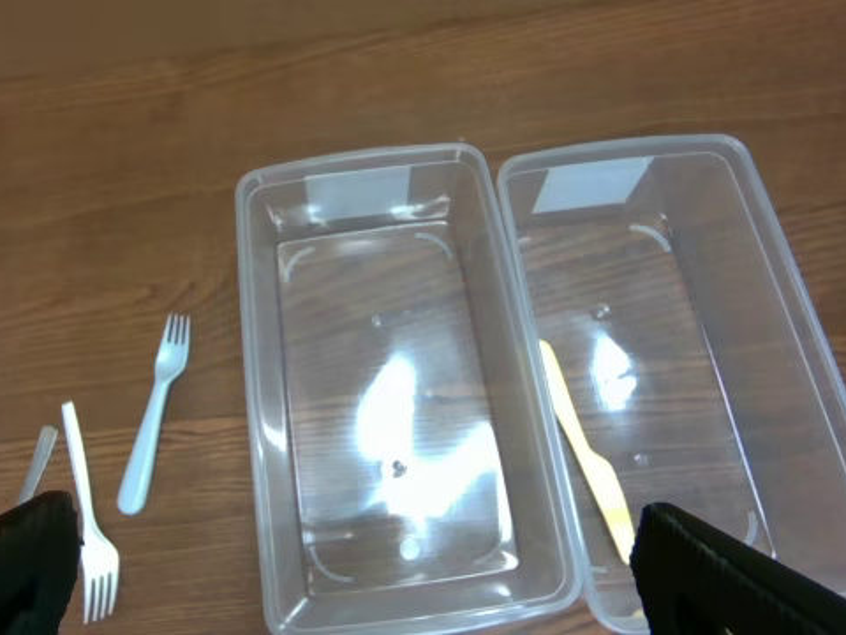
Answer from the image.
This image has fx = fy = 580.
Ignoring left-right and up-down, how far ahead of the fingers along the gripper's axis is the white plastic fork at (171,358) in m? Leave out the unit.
0.341
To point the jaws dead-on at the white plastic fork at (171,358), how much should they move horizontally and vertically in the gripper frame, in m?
0.156 to the left, then 0.167 down
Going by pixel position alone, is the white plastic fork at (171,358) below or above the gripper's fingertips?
above
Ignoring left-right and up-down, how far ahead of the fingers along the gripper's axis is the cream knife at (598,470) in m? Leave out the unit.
0.269
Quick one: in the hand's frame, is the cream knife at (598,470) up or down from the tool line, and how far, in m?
0.221 down
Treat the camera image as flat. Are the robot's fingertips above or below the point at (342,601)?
above
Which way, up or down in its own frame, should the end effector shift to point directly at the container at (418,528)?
down
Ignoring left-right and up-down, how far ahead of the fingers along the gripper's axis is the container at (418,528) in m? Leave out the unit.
0.246
